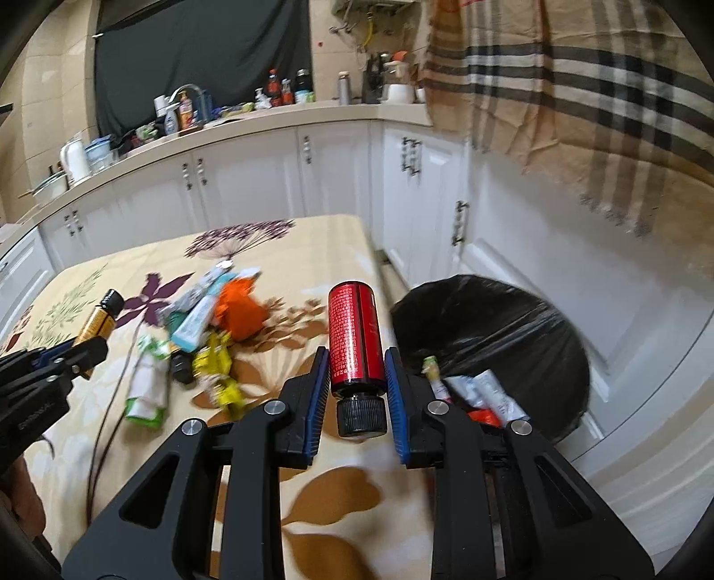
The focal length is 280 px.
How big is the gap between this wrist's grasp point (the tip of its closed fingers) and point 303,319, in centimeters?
11.3

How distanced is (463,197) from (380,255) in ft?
2.545

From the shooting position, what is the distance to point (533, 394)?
30.1 centimetres

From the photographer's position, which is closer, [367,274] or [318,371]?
[318,371]

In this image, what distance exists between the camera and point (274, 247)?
0.337 m

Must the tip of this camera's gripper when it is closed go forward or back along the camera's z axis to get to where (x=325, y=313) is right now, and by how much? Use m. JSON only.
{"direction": "forward", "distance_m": 0.106}

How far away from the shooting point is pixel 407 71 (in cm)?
98.2

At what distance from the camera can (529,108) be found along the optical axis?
267mm

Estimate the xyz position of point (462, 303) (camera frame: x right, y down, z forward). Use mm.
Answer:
(157, 24, 397)

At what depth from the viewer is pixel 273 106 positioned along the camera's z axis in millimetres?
1284

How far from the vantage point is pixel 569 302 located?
0.352m

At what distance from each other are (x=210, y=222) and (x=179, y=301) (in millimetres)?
986

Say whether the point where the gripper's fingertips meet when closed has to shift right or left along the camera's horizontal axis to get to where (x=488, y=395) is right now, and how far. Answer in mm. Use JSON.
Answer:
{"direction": "right", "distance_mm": 179}

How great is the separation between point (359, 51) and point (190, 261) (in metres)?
1.559

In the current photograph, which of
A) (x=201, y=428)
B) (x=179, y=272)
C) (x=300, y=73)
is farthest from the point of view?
(x=300, y=73)

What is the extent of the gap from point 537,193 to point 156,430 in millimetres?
573

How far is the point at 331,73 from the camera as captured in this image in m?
1.207

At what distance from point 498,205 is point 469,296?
235 mm

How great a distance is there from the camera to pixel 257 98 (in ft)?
4.041

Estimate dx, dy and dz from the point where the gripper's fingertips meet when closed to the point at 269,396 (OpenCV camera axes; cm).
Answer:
(-6.3, 3.9, 4.3)

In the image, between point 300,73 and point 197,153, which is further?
point 300,73

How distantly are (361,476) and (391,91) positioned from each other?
4.466 feet

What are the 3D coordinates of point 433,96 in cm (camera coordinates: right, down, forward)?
(14.8, -38.1, 43.8)

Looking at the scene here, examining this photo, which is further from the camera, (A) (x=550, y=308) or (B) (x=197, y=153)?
(B) (x=197, y=153)

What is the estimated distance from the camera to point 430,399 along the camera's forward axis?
0.085 metres

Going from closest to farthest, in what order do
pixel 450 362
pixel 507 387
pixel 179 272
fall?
pixel 179 272 → pixel 507 387 → pixel 450 362

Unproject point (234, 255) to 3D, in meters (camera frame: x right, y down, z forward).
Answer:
(-0.161, -0.041, 0.329)
